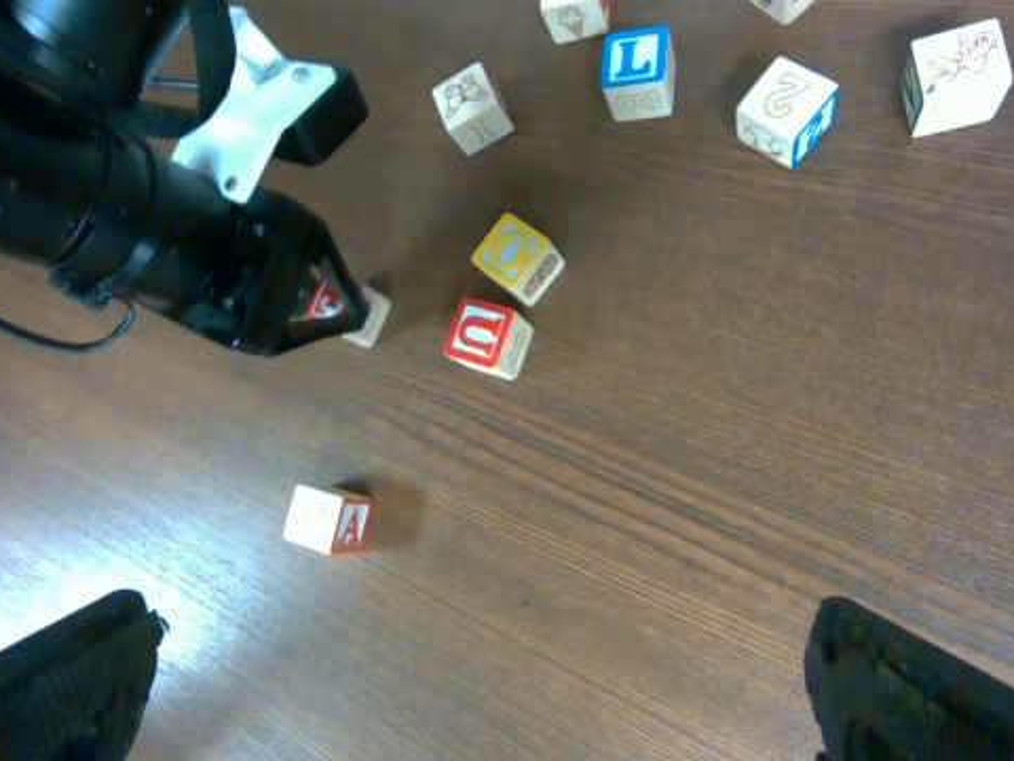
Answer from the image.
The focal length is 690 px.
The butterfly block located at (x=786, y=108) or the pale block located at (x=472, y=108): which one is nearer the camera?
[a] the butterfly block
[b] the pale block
[a] the butterfly block
